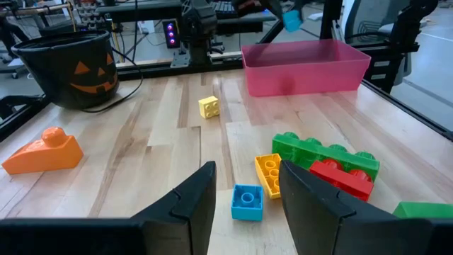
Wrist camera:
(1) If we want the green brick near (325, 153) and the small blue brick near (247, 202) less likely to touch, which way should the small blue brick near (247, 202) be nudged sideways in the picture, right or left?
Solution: left
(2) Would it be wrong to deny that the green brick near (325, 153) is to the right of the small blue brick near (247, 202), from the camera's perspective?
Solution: yes
